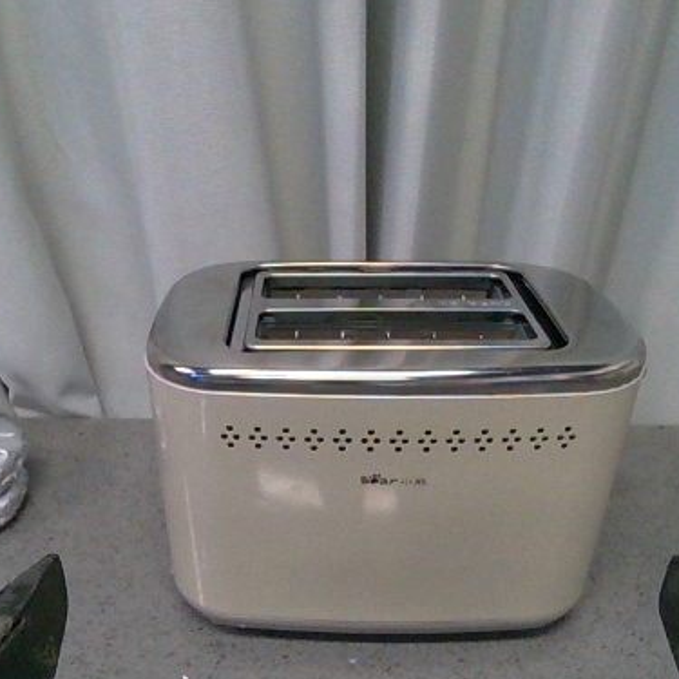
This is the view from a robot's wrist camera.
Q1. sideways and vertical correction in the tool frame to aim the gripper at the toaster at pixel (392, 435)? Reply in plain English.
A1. To line the gripper up with the toaster at pixel (392, 435) in its own frame, it should move 38 millimetres to the right and 109 millimetres down.

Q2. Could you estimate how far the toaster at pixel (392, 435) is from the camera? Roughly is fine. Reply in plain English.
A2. Measured from the camera, the toaster at pixel (392, 435) is 338 millimetres away.

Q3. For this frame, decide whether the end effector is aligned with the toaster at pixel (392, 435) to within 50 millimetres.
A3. no

